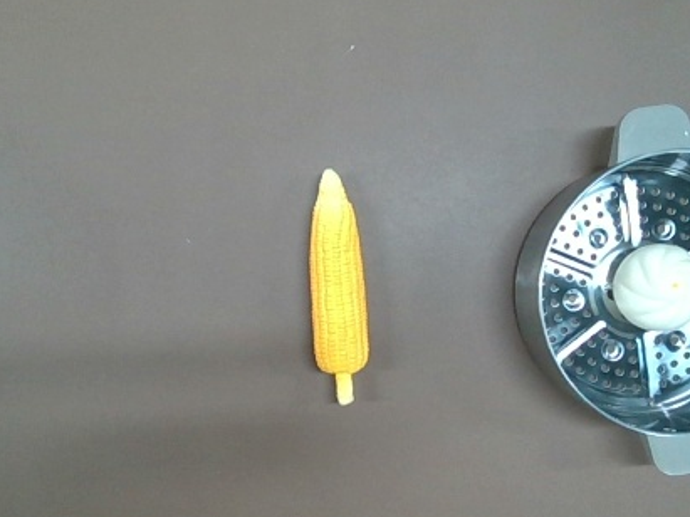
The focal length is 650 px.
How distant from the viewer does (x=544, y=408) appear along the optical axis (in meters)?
0.60

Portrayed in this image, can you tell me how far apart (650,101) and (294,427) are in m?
0.45

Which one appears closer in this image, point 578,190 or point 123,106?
point 578,190

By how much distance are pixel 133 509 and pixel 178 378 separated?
134 millimetres

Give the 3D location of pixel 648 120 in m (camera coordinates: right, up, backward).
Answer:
(0.250, 0.113, -0.540)

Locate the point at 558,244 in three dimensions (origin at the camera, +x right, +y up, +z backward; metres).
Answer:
(0.189, 0.012, -0.576)

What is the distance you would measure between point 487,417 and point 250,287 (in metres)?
0.25

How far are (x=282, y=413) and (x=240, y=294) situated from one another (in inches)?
4.66

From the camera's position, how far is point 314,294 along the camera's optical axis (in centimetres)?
57.6

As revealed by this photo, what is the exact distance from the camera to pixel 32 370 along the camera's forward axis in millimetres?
603

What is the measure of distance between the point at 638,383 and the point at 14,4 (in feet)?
2.17

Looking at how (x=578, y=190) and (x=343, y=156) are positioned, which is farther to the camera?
(x=343, y=156)

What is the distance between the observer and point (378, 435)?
0.60 metres

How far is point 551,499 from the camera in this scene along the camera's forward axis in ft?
1.97

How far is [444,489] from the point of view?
602 millimetres

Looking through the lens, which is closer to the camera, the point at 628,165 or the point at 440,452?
the point at 628,165

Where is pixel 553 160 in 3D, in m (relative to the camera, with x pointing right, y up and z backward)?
(0.191, 0.089, -0.602)

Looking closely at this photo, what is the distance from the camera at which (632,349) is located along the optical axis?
1.896 ft

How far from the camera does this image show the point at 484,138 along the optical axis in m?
0.60

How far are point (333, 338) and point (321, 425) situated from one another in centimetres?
9.5

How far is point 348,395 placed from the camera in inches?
23.19
